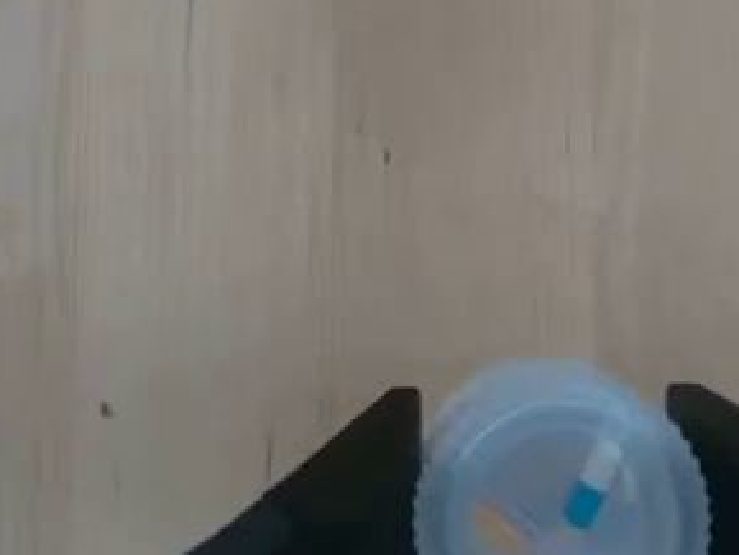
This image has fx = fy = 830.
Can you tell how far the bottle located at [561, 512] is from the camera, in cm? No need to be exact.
9 cm
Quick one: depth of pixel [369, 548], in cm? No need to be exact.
7 cm
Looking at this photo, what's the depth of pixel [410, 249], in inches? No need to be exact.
6 in
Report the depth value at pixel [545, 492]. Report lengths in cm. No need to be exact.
9 cm
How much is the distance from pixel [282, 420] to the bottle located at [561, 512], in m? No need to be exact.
0.07 m
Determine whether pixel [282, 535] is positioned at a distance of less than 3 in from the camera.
yes
